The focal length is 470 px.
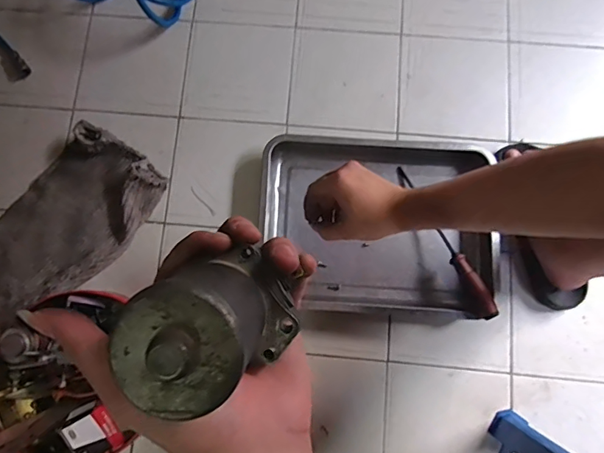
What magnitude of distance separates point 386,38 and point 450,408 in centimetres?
65.5

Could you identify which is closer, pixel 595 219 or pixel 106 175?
pixel 595 219

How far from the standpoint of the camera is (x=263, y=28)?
2.870 feet

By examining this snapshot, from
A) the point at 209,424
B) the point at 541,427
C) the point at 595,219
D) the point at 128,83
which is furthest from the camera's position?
the point at 128,83

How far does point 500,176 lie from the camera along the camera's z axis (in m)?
0.441

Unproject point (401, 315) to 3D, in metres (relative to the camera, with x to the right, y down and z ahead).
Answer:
(0.160, 0.143, 0.765)

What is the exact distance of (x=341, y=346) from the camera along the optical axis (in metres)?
0.769

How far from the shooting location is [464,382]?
765 millimetres

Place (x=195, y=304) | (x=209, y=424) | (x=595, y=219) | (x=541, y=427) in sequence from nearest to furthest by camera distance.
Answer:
1. (x=195, y=304)
2. (x=209, y=424)
3. (x=595, y=219)
4. (x=541, y=427)

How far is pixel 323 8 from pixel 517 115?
0.407 metres

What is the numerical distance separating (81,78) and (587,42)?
94.1 centimetres

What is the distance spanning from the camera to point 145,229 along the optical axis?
795 mm

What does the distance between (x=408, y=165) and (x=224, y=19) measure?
442mm

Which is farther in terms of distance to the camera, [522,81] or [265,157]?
[522,81]

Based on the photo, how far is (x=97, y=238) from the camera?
0.791m

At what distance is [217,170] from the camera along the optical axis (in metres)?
0.817

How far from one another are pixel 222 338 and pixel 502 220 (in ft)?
1.208

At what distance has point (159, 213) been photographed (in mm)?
801

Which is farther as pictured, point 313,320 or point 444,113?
point 444,113

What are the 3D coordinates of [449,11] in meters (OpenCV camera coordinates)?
(0.273, -0.401, 0.887)

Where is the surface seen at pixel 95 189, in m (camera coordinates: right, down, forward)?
(-0.361, -0.066, 0.799)

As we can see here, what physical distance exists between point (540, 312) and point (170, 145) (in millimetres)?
692

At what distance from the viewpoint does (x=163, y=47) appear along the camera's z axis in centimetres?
87.7
